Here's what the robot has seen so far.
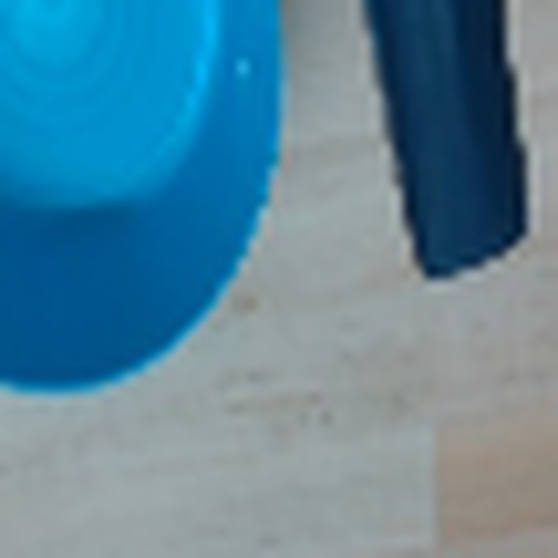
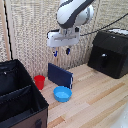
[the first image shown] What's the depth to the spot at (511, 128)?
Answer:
Roughly 7.7 in.
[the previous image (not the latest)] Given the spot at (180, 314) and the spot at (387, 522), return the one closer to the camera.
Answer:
Going with the spot at (180, 314).
